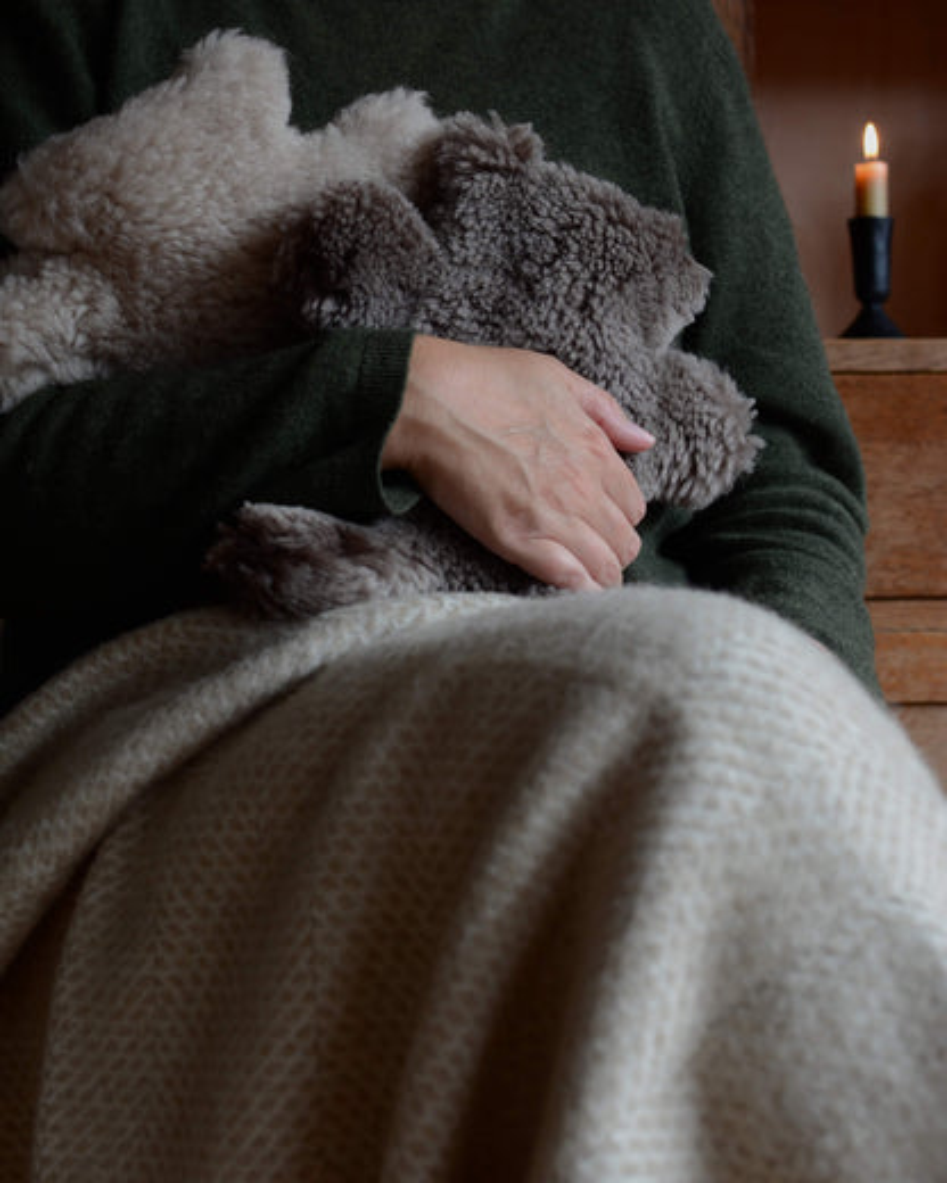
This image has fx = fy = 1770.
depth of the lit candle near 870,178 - 118.4 cm
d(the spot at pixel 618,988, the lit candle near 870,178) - 85.2 cm
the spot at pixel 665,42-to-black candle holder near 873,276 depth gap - 35.2 cm
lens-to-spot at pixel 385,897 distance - 51.1 cm
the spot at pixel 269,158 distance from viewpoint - 71.5 cm
